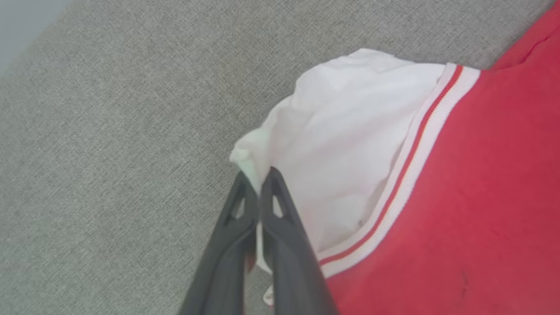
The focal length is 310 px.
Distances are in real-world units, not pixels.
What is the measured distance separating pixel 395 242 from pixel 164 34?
0.19m

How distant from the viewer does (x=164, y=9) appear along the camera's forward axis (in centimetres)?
19.4

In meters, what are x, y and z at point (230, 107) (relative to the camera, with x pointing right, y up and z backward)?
(-0.029, 0.030, -0.182)

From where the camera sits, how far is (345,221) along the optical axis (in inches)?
6.83

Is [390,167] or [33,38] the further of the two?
[33,38]

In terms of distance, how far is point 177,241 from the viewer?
17.8 cm

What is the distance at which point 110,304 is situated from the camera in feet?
0.58

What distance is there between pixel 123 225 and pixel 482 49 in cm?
23.4

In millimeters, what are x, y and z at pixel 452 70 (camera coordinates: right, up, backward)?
(97, 49, -172)

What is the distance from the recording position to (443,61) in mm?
177

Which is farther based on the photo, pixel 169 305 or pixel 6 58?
pixel 6 58

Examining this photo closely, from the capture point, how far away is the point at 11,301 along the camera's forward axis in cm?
18.3

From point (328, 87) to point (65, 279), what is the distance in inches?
7.58

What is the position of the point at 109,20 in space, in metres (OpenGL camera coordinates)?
(-0.112, 0.091, -0.198)

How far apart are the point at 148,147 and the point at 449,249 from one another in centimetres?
18.1

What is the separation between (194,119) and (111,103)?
5.6 cm

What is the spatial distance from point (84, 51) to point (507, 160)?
0.27 metres

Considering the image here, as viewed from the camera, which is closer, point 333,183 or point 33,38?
point 333,183

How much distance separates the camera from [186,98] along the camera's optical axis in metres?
0.18

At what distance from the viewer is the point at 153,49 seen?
0.19 m

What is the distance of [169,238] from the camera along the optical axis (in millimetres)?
178
